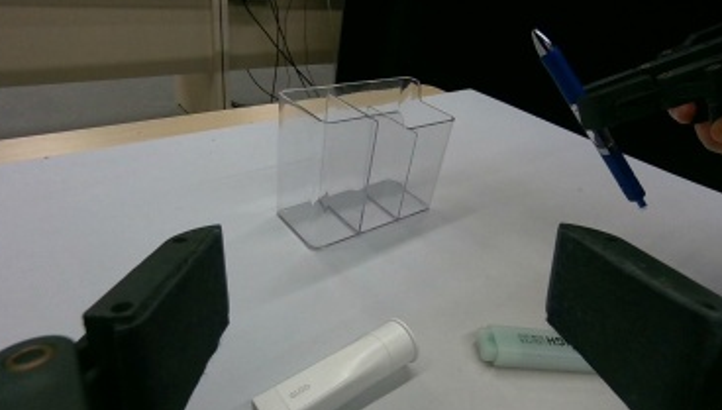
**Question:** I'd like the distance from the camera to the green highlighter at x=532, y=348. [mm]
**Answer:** 244 mm

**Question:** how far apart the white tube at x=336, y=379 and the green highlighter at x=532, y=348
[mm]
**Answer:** 119 mm

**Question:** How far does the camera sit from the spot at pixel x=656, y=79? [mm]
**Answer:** 266 mm

